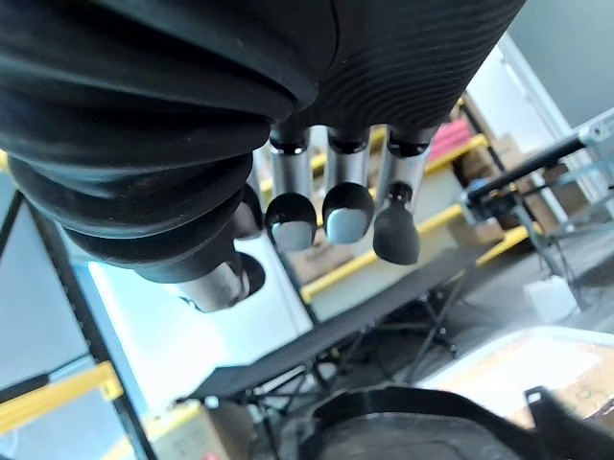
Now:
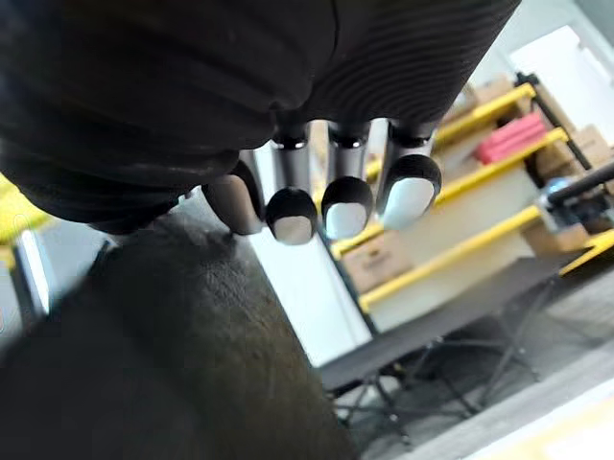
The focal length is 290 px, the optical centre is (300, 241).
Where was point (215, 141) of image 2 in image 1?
on the gripper
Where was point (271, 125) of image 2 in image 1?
on the gripper
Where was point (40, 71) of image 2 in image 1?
on the gripper
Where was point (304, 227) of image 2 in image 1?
moved
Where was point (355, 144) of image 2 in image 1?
on the gripper
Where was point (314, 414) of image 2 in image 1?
moved
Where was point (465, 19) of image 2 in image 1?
on the gripper
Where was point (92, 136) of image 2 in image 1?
on the gripper
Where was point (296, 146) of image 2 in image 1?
on the gripper
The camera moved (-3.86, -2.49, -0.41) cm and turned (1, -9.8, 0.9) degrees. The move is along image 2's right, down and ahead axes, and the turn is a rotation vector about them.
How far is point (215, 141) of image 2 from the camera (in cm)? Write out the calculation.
Match in image 1: it moves with the camera, so can't triangulate
Estimated depth ≈ 6.0 cm
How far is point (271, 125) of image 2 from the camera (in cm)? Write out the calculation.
Match in image 1: it moves with the camera, so can't triangulate
Estimated depth ≈ 6.6 cm
